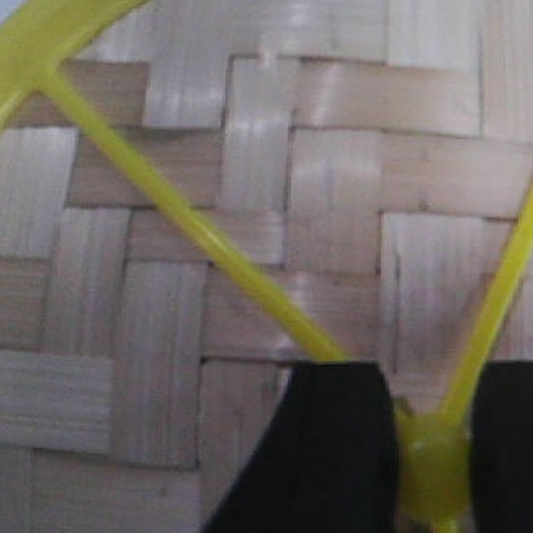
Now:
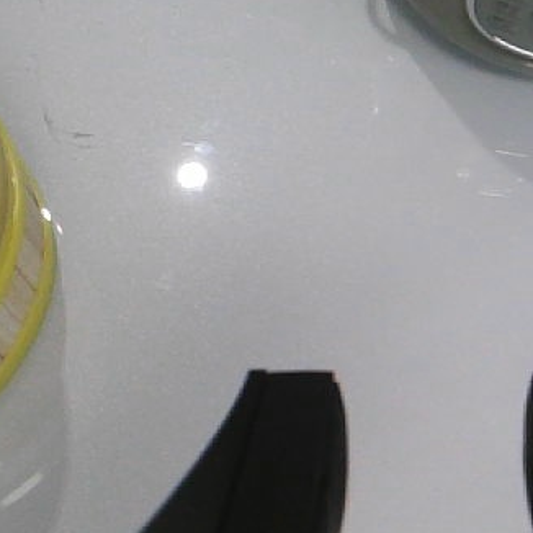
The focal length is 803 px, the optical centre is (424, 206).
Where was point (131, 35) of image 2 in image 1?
out of view
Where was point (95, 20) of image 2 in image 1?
out of view
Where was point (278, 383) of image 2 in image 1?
on the gripper
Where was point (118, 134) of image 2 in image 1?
out of view
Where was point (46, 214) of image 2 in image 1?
out of view
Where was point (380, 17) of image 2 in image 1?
out of view
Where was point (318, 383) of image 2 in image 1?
on the gripper
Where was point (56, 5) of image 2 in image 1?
out of view
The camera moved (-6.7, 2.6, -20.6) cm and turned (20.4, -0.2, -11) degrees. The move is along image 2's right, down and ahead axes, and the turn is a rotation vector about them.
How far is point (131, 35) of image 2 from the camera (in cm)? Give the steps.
Same point in image 1: out of view, so can't triangulate
Depth by eye ≈ 49.9 cm
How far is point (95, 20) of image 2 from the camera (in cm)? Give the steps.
Same point in image 1: out of view, so can't triangulate
Depth by eye ≈ 50.0 cm
